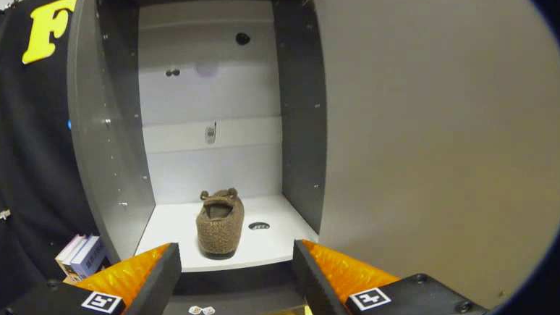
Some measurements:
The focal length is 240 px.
In camera coordinates, the point at (307, 41) has a depth of 37.7 cm.
The distance between the lens and the shoe cabinet @ (111, 151) is 30.2 cm.
In this image, the depth of the point at (361, 150) is roughly 28.9 cm.
